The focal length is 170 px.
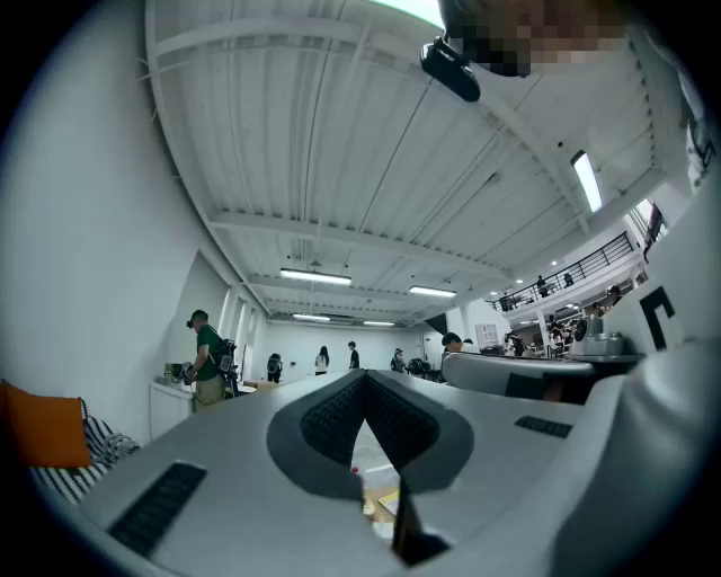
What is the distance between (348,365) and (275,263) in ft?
12.845

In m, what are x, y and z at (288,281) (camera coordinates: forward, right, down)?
(3.481, -1.590, -0.110)

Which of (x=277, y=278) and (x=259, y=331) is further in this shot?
(x=259, y=331)

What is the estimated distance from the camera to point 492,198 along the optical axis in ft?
5.201

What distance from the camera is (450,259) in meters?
2.578

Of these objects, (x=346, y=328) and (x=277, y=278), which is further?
(x=346, y=328)

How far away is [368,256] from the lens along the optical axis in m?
2.711

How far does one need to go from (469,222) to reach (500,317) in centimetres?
470.3

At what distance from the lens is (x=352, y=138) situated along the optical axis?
1123 millimetres

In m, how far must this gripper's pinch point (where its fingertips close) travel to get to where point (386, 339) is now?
5.933

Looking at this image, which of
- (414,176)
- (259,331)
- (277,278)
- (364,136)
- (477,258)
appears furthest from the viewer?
(259,331)

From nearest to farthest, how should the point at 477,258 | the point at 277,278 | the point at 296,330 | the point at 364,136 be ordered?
1. the point at 364,136
2. the point at 477,258
3. the point at 277,278
4. the point at 296,330

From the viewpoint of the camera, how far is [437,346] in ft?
18.252

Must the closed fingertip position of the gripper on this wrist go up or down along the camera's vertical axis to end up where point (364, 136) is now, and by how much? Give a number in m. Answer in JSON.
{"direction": "up", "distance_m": 1.269}

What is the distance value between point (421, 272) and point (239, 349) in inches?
180.56

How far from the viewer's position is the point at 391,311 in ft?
18.345

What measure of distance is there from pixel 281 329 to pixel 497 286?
616.5 centimetres

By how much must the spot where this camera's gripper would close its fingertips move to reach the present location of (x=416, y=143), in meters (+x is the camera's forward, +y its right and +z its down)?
(1.042, 0.443, -1.261)

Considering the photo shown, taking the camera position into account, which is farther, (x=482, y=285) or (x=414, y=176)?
(x=482, y=285)

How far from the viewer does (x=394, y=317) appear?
5.500 metres

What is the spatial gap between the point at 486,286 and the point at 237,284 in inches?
220.93

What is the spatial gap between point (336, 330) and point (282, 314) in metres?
1.823

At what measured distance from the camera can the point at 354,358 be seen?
4.947 meters

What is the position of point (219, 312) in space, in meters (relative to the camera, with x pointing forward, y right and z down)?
(2.641, -2.727, 0.503)

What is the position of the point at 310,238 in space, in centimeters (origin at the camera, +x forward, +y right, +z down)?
(198.1, -64.1, -58.6)

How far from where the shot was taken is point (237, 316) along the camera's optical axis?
345.1 centimetres

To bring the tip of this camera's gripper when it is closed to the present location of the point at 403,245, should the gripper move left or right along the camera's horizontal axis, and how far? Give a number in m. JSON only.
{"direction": "right", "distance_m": 0.576}
